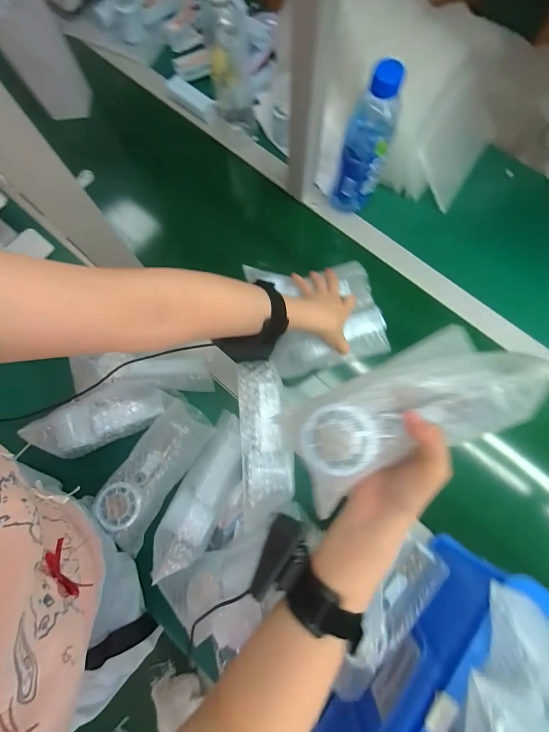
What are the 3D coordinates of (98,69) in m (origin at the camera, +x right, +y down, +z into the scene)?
(-0.354, -0.600, 0.632)

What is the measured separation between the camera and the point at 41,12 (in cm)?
52.9

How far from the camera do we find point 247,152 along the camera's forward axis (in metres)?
0.60

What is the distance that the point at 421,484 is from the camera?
0.24 meters

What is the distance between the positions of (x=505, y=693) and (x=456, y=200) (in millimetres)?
663

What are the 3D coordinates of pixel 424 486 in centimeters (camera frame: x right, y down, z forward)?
(11.3, 9.0, 23.6)

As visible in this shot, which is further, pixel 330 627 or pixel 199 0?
pixel 199 0

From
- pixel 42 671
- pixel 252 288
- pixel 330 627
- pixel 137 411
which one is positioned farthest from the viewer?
pixel 137 411

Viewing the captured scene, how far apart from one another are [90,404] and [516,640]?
1.676 feet

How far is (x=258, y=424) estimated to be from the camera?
418 millimetres

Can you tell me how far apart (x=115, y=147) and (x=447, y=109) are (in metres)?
0.67

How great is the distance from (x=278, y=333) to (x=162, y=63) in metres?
0.69

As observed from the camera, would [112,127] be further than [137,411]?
Yes

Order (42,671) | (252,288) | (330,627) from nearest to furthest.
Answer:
(42,671) → (330,627) → (252,288)

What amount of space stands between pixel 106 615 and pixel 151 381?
0.885ft

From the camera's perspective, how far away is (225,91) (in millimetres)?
617

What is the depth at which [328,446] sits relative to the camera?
0.833 feet

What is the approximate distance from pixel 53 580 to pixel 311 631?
186 mm

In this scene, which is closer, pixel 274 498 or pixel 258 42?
pixel 274 498

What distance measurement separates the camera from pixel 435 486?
0.23 m

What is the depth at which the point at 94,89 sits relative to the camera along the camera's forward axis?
2.073 feet

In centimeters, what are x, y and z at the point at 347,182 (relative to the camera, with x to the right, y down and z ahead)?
(12.0, -29.9, 51.1)

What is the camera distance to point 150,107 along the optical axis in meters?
0.64
